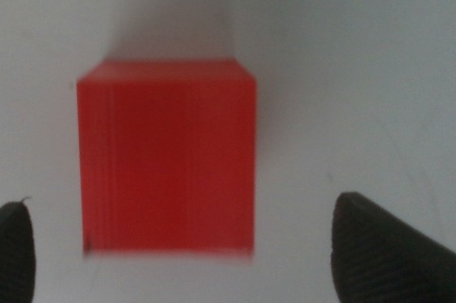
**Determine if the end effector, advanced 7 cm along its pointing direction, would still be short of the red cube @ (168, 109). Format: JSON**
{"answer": false}

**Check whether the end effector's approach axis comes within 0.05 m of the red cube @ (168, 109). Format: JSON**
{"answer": true}

